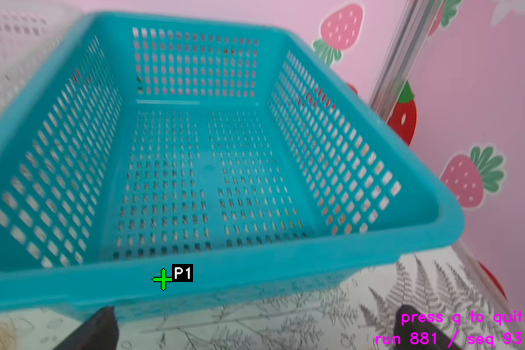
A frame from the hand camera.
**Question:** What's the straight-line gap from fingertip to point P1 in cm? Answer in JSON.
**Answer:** {"answer_cm": 3.8}

